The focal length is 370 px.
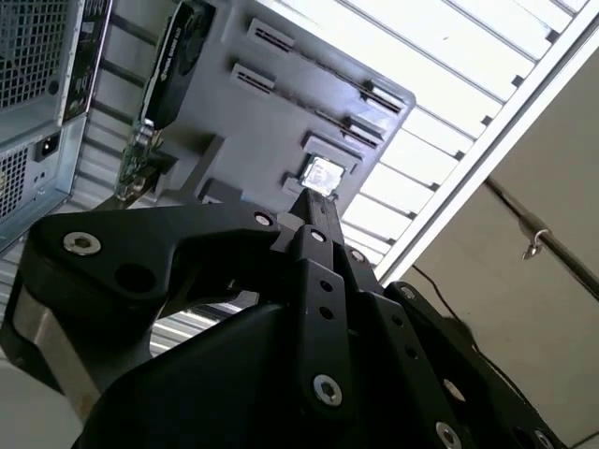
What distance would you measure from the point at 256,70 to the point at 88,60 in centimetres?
13.5

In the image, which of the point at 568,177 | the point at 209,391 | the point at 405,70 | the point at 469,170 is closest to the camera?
the point at 209,391

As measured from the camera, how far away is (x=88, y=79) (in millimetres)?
310

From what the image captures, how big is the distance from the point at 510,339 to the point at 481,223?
0.699 metres

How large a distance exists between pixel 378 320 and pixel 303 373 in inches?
1.25

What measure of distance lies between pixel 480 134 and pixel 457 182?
5.4 cm

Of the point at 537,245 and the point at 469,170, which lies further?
the point at 537,245

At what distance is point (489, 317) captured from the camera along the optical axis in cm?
161.1

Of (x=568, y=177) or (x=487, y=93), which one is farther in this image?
(x=568, y=177)

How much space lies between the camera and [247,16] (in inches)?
11.76

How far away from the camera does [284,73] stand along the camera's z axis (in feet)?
1.050

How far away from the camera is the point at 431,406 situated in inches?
2.69

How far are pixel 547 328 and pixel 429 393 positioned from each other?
6.518 feet

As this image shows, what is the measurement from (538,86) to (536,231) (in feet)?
0.833

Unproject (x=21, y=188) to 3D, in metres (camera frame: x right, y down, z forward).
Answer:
(-0.238, -0.030, 0.314)

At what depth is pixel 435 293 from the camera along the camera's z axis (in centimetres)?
152.6

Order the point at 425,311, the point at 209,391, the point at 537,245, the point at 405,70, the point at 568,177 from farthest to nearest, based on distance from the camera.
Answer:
the point at 568,177
the point at 537,245
the point at 405,70
the point at 425,311
the point at 209,391

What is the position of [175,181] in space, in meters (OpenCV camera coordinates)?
(-0.125, -0.043, 0.375)

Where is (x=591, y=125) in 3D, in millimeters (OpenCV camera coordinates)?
(927, -310, 1161)

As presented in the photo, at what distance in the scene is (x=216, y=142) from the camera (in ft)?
1.109

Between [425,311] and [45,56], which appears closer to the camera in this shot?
[425,311]

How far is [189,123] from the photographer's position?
343 mm

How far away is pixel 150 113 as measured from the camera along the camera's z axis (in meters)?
0.267
